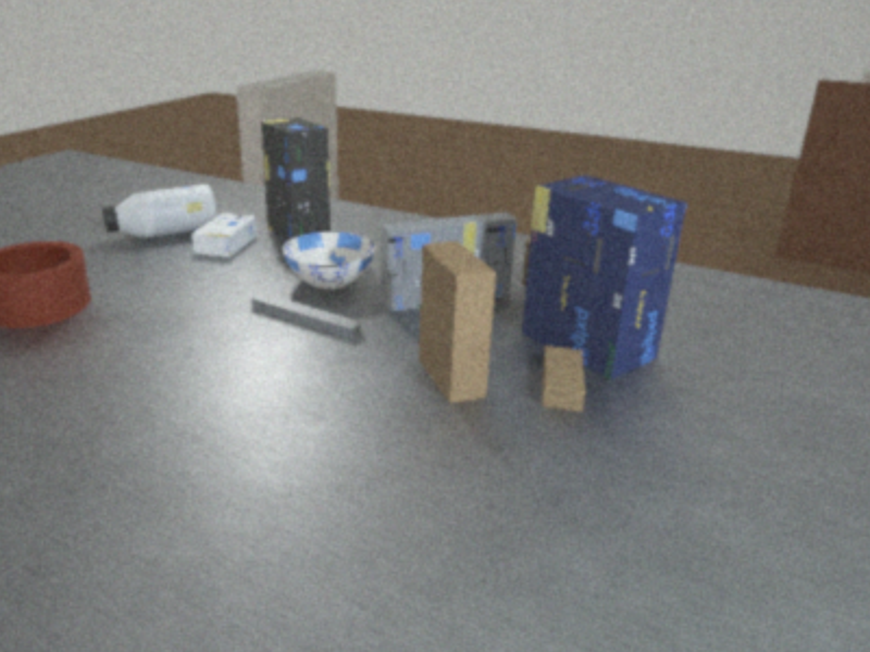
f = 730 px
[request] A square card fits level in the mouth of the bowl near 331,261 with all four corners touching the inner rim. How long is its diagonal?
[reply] about 91 mm
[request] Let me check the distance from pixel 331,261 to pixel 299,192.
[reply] about 101 mm
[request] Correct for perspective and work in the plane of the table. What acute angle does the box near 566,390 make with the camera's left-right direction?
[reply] about 82 deg
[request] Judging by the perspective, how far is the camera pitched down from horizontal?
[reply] about 27 deg
